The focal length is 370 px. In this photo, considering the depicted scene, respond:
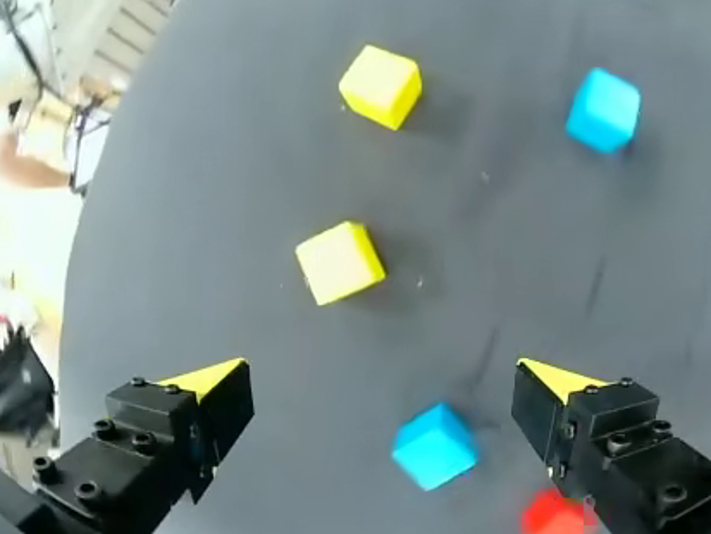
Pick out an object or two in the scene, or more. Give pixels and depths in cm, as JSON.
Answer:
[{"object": "red cube", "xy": [556, 521], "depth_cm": 14.1}]

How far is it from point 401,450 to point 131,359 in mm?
219

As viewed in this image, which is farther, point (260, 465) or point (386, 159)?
point (260, 465)

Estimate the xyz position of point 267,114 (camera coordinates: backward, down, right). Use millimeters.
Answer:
(-211, -95, -57)

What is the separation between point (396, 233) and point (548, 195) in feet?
0.275

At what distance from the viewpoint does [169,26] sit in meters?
0.241

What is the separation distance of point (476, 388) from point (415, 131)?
143 mm

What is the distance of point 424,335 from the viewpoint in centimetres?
18.7

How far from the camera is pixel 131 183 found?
0.245 metres

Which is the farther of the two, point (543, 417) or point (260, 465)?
point (260, 465)

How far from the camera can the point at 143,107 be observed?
0.244m

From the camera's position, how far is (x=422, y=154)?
18.6 cm

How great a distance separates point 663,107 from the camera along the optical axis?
0.477 feet

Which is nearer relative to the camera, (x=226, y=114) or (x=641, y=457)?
(x=641, y=457)

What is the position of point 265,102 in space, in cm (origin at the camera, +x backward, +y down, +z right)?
(-21.2, -10.4, -6.0)

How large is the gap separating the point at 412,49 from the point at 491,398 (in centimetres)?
20.6

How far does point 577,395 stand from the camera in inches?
2.63

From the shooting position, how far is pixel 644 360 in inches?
6.04
